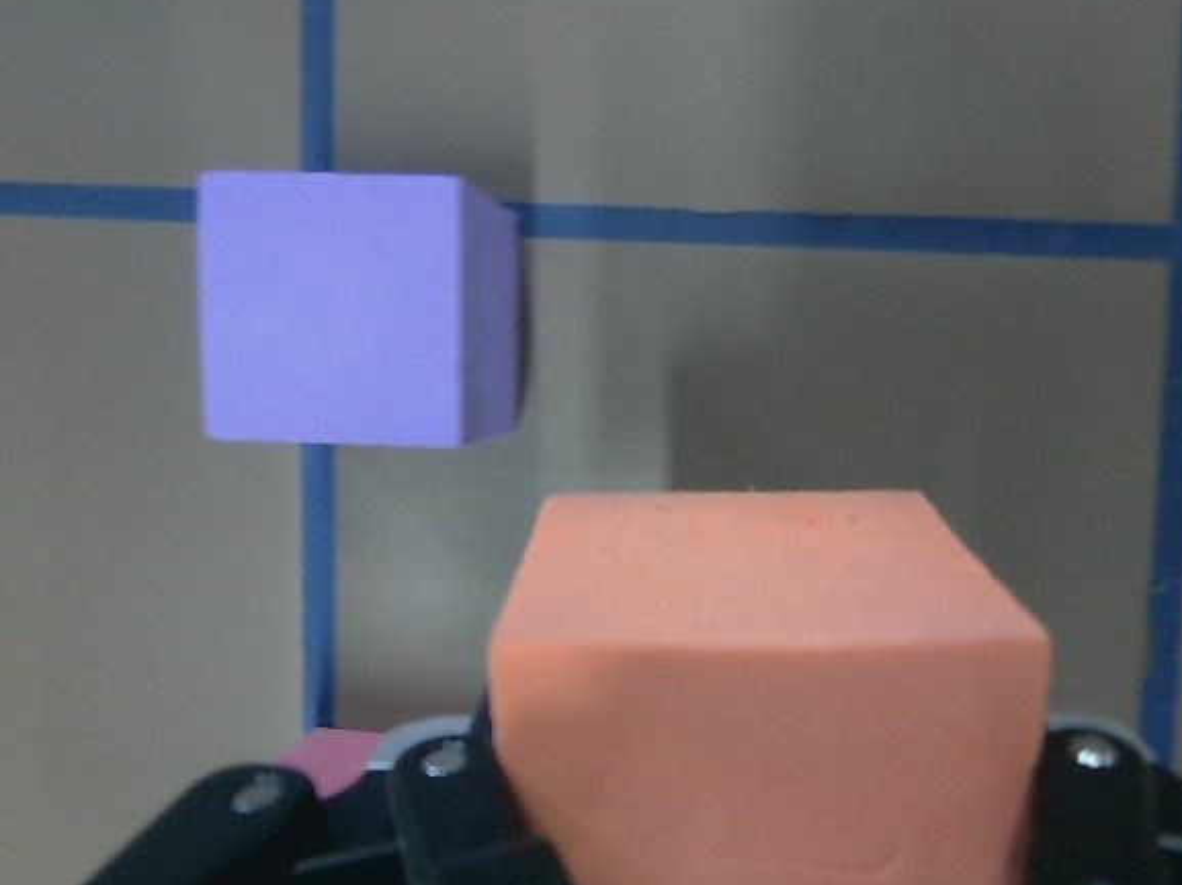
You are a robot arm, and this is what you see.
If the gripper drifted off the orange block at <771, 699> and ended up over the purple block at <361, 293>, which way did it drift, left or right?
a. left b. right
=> a
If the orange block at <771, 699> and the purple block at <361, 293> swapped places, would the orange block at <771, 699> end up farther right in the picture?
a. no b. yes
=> a
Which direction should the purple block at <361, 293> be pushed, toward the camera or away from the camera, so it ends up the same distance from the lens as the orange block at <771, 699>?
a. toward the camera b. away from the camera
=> a
